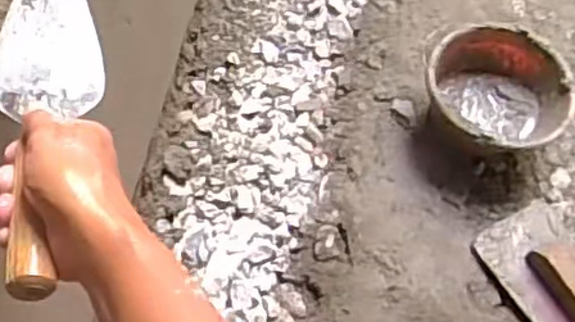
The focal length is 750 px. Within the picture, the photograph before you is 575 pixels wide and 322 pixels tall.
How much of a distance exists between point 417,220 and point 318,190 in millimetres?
186

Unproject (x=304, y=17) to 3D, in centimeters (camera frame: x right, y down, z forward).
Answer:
(3.6, -30.4, 159.7)

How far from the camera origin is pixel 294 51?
1.568 m

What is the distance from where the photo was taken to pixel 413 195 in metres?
1.439

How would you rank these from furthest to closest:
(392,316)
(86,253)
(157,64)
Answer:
1. (392,316)
2. (157,64)
3. (86,253)

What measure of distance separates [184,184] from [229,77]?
0.808 ft

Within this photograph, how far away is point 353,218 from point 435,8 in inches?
21.01

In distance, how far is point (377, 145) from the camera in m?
1.464

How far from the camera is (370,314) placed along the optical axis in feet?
4.400

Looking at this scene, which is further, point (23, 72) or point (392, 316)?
point (392, 316)

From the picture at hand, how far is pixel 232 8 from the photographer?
5.222ft

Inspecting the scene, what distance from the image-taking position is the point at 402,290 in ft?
4.475

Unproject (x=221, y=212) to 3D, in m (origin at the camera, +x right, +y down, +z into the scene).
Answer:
(-0.123, 0.095, 1.400)

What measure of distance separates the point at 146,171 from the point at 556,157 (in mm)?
780

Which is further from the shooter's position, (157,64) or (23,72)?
(157,64)

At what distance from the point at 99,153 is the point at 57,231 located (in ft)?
0.183

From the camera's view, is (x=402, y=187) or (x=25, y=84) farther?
(x=402, y=187)

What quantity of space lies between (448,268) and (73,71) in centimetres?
94.4

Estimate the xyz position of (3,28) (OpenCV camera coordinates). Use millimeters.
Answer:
(-234, -109, 596)

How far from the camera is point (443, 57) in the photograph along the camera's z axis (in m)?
1.442

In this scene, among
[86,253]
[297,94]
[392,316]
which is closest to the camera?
[86,253]

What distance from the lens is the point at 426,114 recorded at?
1.512 m

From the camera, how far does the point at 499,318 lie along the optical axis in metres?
1.373
